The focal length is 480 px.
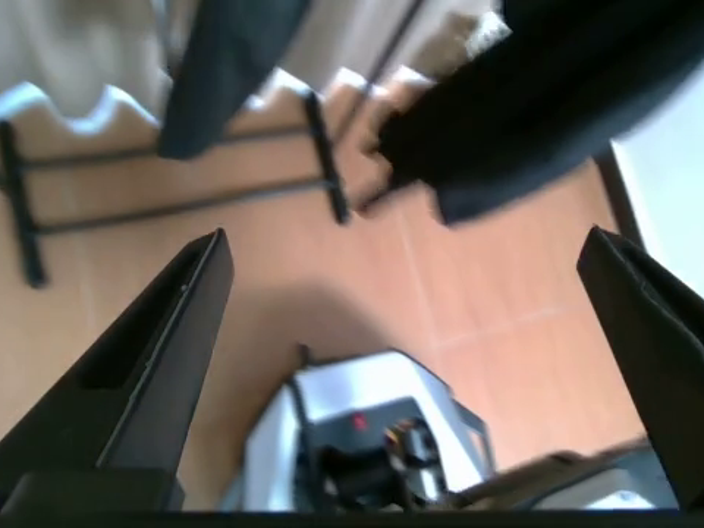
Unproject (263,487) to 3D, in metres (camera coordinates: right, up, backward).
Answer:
(-0.168, -0.424, -0.919)

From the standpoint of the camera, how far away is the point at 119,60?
1.076 metres

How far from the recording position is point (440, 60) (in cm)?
144.7

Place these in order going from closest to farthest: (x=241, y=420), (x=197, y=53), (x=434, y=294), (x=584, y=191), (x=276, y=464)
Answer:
(x=197, y=53), (x=276, y=464), (x=241, y=420), (x=434, y=294), (x=584, y=191)

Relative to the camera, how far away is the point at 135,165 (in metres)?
1.235

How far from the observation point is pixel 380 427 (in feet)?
3.310

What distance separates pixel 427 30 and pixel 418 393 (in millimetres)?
905

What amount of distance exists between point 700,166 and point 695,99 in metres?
0.199

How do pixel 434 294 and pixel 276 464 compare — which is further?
pixel 434 294

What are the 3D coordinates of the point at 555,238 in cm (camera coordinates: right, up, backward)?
(68.4, 8.8, -159.1)

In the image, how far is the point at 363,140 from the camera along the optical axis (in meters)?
1.444

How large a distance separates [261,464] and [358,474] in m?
0.200

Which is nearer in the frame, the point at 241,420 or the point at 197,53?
the point at 197,53

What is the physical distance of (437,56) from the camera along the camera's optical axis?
56.34 inches

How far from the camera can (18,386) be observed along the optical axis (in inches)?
42.04

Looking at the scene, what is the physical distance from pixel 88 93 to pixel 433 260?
97.9 centimetres

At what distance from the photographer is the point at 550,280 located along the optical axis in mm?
1552

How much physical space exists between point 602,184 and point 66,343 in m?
1.727

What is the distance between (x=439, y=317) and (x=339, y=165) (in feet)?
1.744

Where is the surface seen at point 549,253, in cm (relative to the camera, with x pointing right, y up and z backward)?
(65.7, 3.8, -157.4)

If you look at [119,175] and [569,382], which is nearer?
[119,175]

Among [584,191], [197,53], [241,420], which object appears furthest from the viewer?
[584,191]

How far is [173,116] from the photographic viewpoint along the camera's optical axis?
22.41 inches
